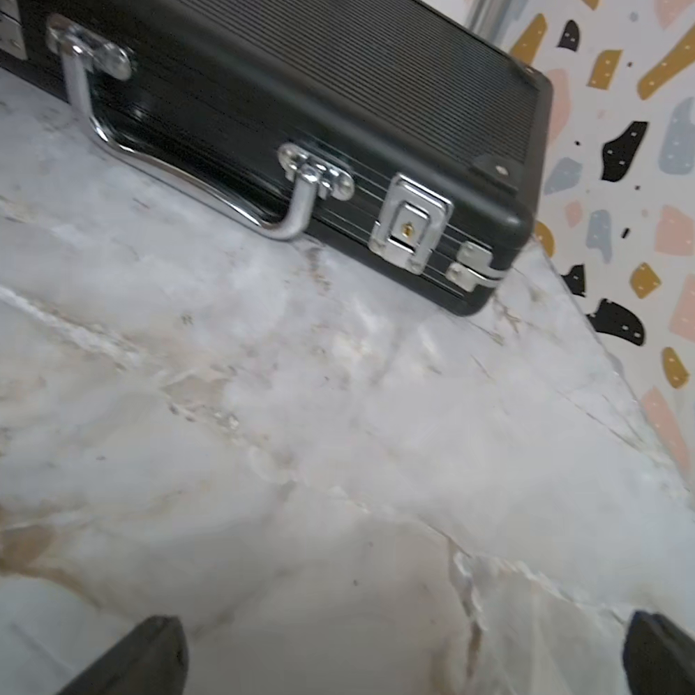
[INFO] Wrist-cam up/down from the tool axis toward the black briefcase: up
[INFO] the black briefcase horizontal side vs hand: left
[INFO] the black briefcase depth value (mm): 191
